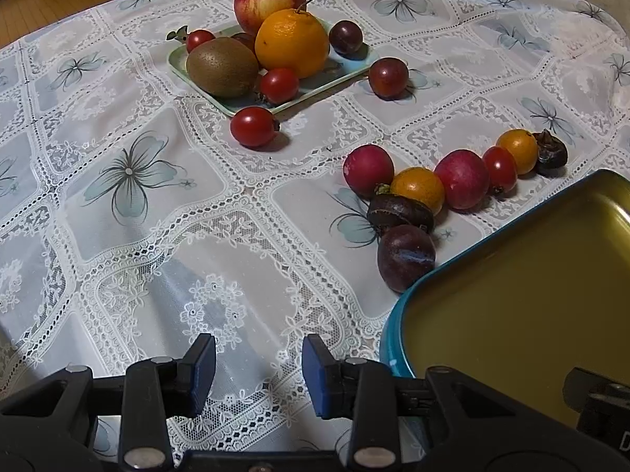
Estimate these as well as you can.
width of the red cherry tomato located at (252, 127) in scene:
3 centimetres.
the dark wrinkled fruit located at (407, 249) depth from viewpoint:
20 centimetres.
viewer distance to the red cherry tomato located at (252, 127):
28 centimetres.
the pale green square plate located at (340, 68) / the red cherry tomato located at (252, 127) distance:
15 centimetres.
